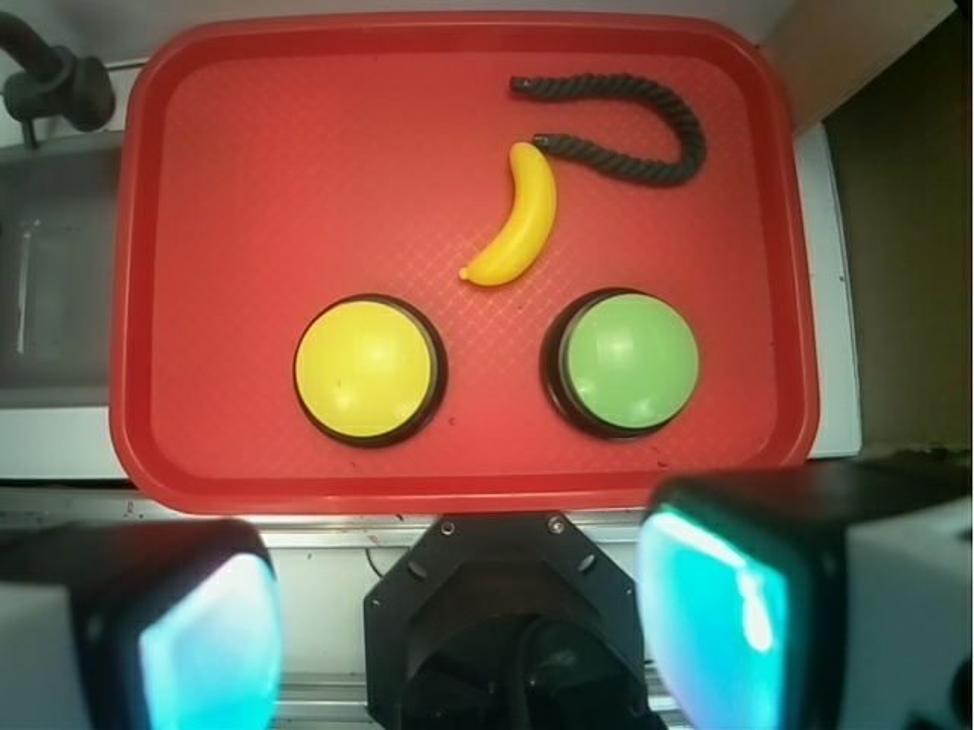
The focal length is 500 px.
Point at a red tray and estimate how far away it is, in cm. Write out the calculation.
Pixel: (229, 199)
Edges: (116, 268), (803, 259)
Apparent size = sqrt((803 - 116)**2 + (268 - 259)**2) = 687 px
Physical size ~ 41.6 cm
Depth = focal length * physical size / apparent size = 500 * 41.6 / 687 = 30.3 cm
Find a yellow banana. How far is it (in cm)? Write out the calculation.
Pixel: (518, 215)
Edges: (491, 286), (545, 157)
Apparent size = sqrt((545 - 491)**2 + (286 - 157)**2) = 140 px
Physical size ~ 8.3 cm
Depth = focal length * physical size / apparent size = 500 * 8.3 / 140 = 29.6 cm
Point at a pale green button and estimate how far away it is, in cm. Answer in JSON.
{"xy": [627, 361], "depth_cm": 27.0}
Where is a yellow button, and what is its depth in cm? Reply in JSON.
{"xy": [369, 368], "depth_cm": 27.0}
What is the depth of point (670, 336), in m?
0.273
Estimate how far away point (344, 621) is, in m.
0.289
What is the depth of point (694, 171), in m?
0.305
